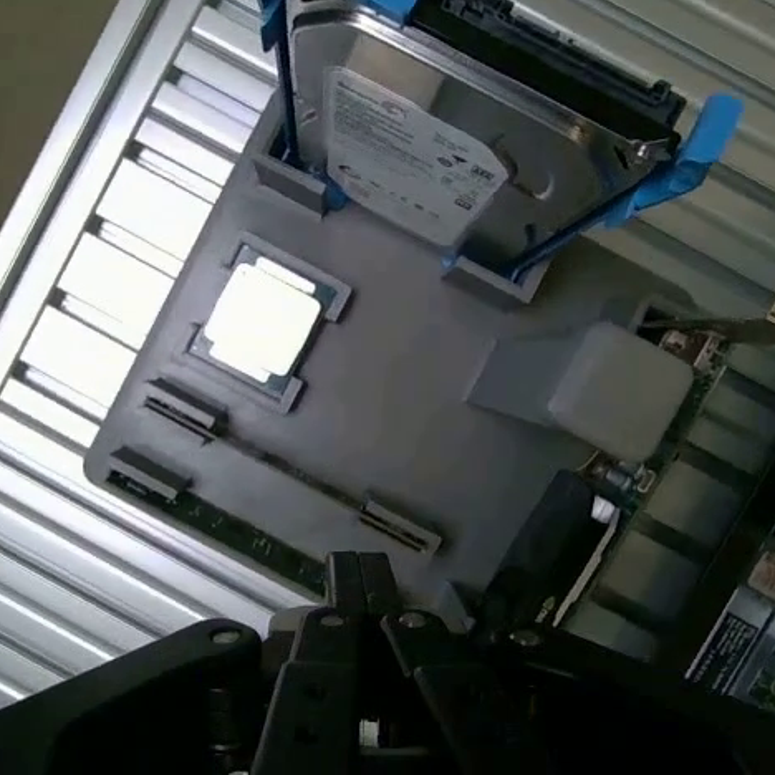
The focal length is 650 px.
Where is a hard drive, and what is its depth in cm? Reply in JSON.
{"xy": [441, 129], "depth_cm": 18.1}
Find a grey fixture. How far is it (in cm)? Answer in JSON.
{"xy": [424, 394], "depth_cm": 29.8}
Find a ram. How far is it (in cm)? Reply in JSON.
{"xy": [212, 522], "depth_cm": 29.1}
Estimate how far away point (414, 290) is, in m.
0.297
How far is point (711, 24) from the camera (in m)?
0.296
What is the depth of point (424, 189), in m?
0.229
